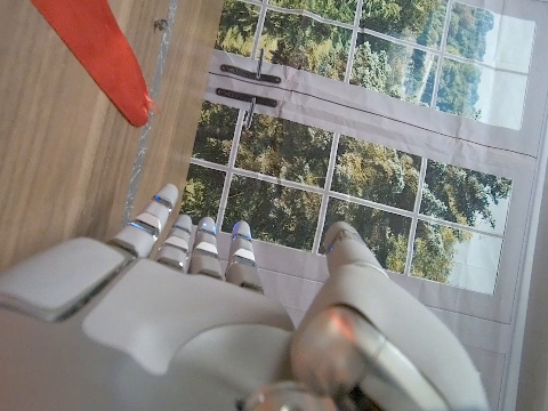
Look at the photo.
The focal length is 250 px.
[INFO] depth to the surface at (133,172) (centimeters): 21.9
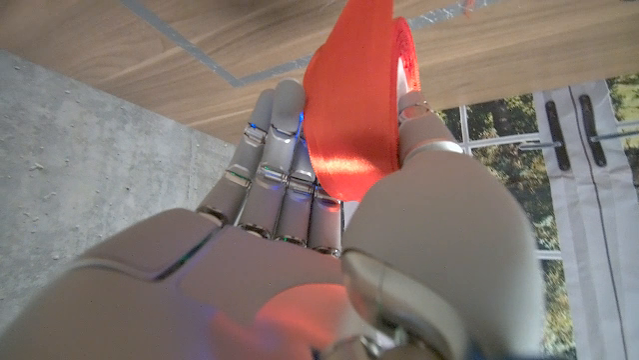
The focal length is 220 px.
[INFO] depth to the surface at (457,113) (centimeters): 47.6
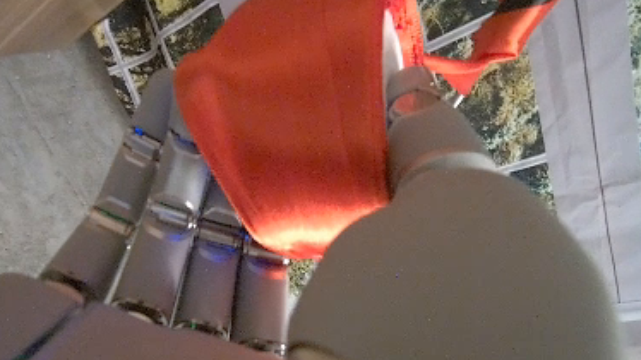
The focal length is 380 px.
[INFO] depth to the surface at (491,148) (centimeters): 63.9
